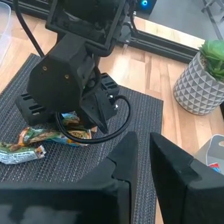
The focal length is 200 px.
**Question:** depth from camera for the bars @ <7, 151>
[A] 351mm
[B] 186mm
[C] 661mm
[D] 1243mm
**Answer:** [A] 351mm

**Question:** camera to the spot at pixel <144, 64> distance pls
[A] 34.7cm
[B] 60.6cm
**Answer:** [B] 60.6cm

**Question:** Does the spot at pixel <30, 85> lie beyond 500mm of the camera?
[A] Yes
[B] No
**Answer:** [B] No

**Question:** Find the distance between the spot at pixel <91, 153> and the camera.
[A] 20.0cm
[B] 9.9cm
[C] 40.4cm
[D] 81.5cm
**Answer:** [C] 40.4cm

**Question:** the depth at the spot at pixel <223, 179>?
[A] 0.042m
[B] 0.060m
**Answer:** [B] 0.060m

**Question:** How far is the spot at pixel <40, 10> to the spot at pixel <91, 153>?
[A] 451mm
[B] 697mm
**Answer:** [A] 451mm

